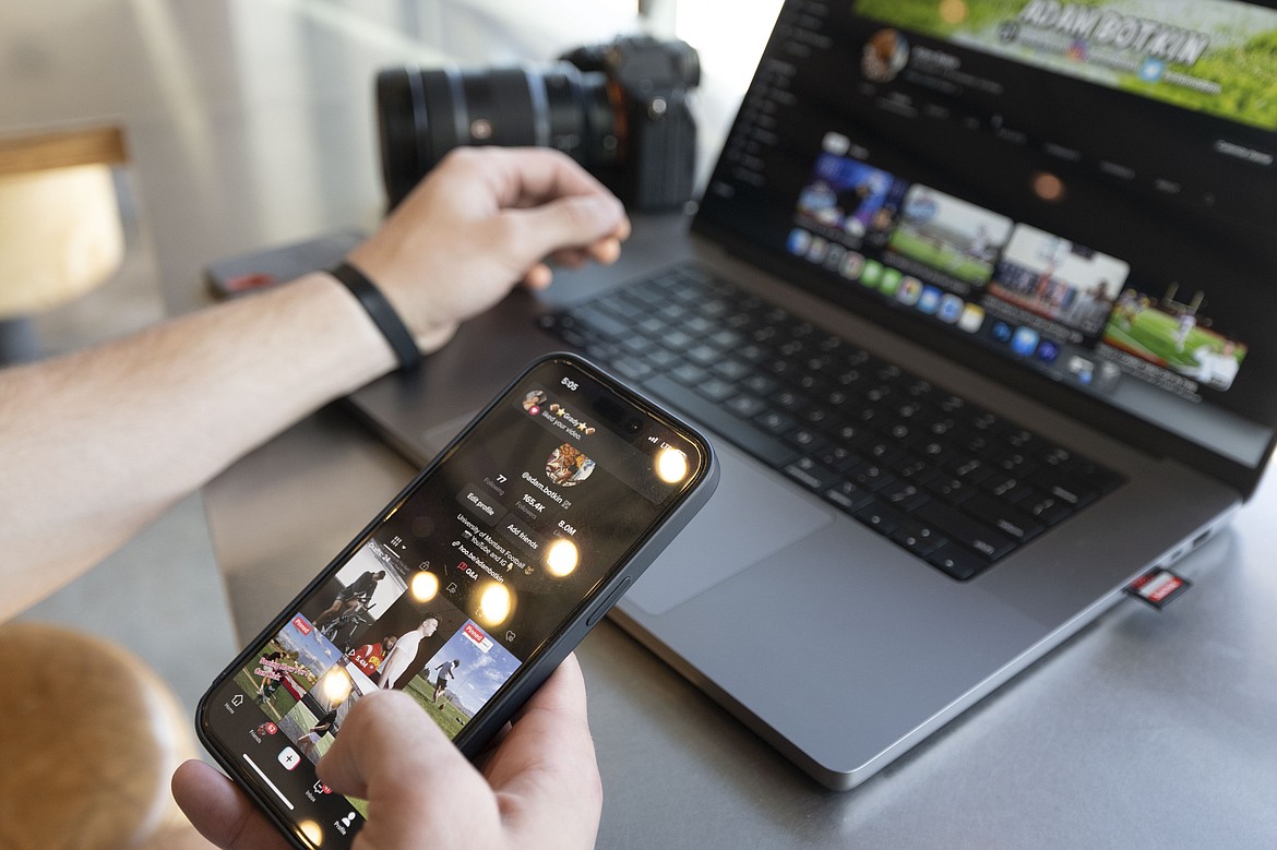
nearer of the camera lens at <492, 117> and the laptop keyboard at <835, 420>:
The laptop keyboard
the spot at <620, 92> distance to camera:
0.790 m
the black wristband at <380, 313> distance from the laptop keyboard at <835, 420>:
0.193 m
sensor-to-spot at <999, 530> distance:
0.574 m
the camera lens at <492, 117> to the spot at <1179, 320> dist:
0.345 m
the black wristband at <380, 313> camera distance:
0.656 m
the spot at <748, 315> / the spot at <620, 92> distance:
0.163 m
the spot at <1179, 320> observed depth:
0.610 m
